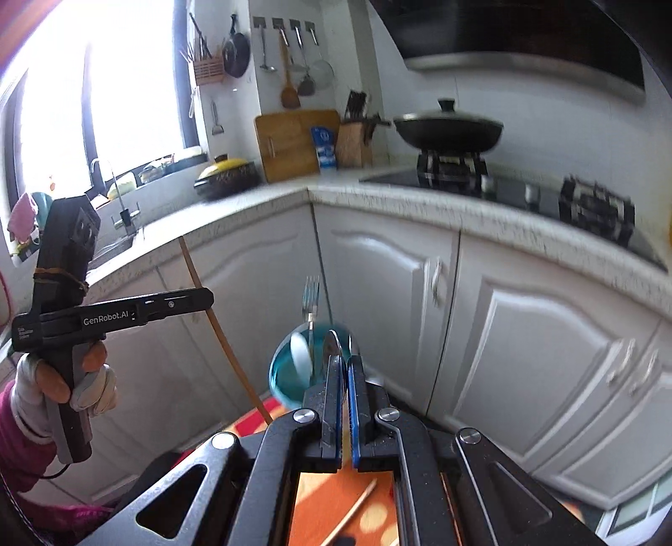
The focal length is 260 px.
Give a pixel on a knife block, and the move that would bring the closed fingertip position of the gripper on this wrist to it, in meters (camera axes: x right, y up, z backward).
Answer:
[357, 143], offset (0.073, 0.635, -0.746)

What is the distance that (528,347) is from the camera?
16.32 inches

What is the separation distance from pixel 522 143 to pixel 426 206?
611 mm

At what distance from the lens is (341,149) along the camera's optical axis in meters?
0.927

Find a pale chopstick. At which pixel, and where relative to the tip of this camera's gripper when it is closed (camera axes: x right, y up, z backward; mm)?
(350, 513), offset (14, -242, -119)

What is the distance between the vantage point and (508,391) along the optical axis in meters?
0.491

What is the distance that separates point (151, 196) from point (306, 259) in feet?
2.393

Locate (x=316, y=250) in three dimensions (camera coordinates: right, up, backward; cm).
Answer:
(-6.9, 14.9, -81.4)

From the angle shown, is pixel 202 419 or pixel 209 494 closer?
pixel 209 494

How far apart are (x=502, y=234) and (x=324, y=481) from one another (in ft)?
1.519

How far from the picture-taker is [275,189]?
28.76 inches

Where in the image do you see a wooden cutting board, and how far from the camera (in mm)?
(290, 143), 858 mm

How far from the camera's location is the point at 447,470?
0.063 m

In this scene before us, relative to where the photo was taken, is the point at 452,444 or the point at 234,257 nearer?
the point at 452,444

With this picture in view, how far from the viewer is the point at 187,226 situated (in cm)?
55.3

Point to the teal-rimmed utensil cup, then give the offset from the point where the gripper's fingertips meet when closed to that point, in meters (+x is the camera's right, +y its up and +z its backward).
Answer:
(290, 370), offset (-0.069, -0.065, -0.222)

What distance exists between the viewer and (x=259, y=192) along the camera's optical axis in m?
0.738

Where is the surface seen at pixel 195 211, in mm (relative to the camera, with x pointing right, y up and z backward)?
(-474, 287, -728)

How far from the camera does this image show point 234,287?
658 millimetres

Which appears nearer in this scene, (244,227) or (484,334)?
(484,334)

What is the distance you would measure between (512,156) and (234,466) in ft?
3.385

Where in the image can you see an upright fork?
[311,303]
